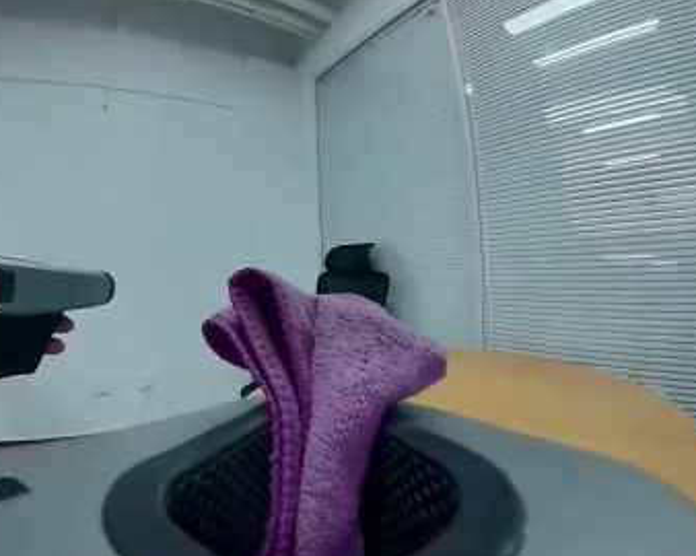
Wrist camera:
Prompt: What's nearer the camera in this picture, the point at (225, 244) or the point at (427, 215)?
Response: The point at (427, 215)

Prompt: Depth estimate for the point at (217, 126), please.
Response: 1.82 metres

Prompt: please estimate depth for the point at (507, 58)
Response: 1.02 metres

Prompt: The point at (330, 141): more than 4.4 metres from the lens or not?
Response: No

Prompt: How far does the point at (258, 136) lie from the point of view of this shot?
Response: 2.00 metres

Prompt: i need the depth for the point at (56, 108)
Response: 1.21 metres

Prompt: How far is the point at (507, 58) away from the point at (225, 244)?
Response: 1.85 metres

